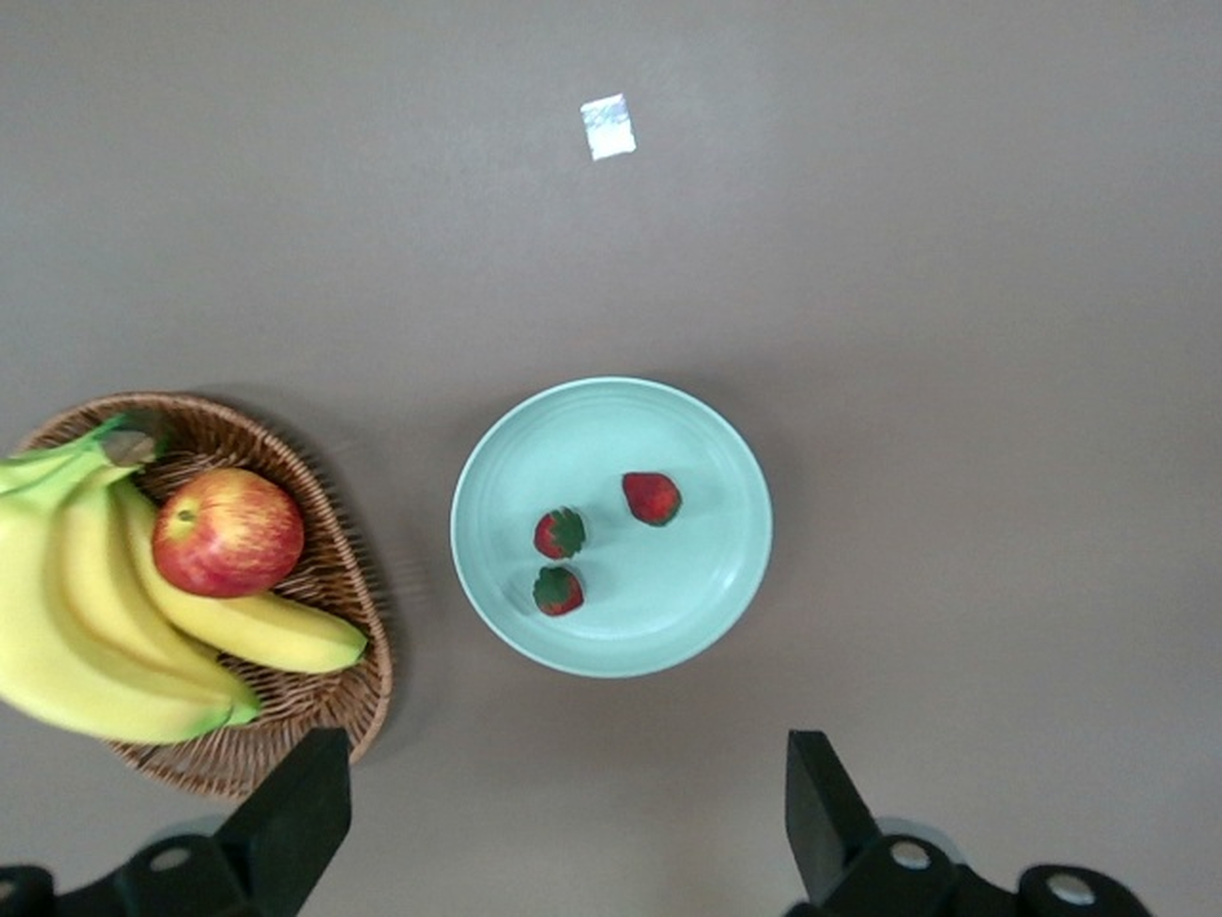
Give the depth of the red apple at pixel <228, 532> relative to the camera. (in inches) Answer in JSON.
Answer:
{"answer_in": 15.7}
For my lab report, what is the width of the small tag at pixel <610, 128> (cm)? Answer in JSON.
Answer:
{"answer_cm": 2.7}
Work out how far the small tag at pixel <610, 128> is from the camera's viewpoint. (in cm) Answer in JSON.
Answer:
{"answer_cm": 41.5}
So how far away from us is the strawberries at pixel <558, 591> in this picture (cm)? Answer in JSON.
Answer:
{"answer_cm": 46.1}
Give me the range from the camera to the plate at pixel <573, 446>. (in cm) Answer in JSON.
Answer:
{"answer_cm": 46.0}
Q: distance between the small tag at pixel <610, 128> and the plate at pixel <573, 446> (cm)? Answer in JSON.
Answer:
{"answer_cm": 18.4}
